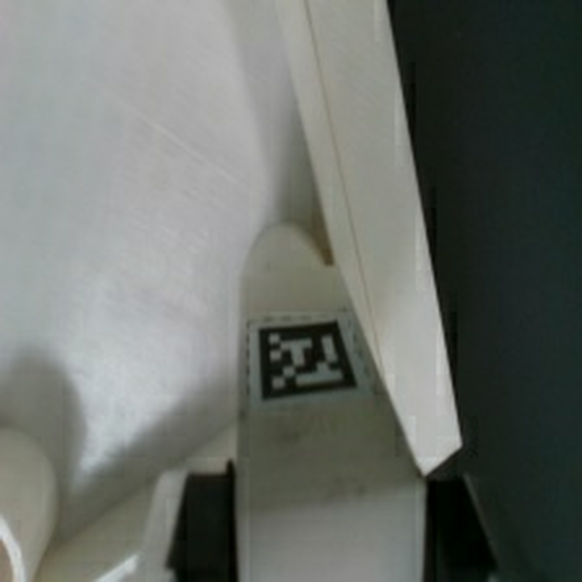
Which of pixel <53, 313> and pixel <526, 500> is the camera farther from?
pixel <526, 500>
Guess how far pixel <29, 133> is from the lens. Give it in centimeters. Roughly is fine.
13
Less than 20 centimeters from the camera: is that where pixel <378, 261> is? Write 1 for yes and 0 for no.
1
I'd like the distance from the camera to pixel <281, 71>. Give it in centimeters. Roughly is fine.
14
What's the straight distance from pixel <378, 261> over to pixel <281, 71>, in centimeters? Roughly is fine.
5
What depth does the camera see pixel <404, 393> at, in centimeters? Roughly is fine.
14
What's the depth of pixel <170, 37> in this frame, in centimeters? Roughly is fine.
13
